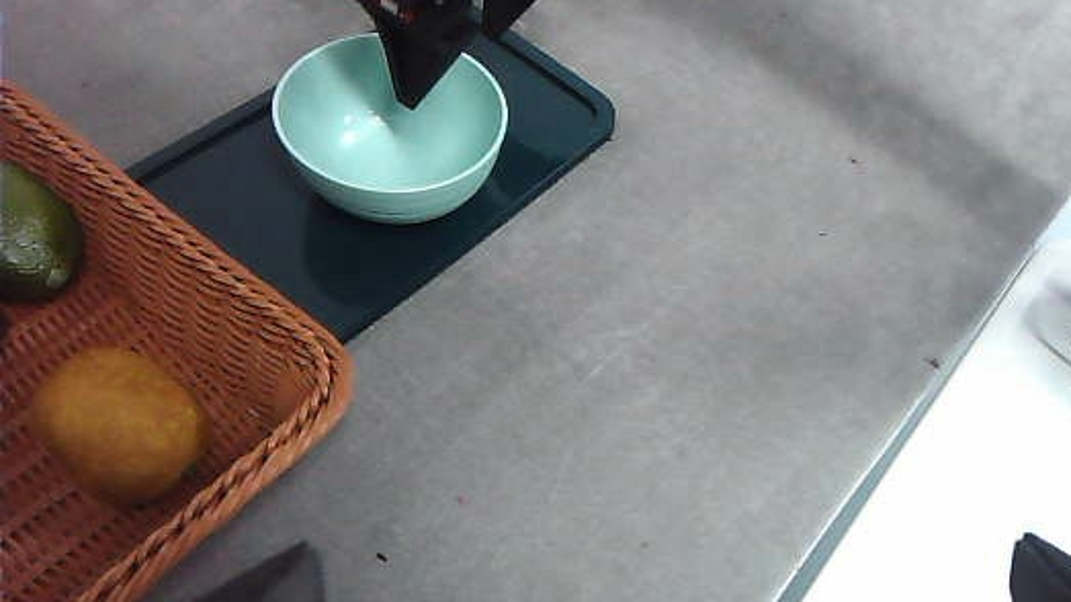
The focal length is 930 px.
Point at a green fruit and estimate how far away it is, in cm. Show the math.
Position in the image: (37, 226)
Endpoints: (41, 183), (41, 297)
Apparent size = 297 - 183 = 114 px
Actual size ≈ 5.4 cm
Distance from the camera = focal length * actual size / apparent size = 930 * 5.4 / 114 = 44.1 cm
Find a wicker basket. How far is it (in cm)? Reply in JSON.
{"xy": [156, 289], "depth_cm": 44.9}
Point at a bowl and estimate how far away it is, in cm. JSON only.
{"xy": [390, 164], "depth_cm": 54.9}
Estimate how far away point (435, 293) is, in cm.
51.0
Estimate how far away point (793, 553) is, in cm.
46.1
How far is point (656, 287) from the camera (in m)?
0.537
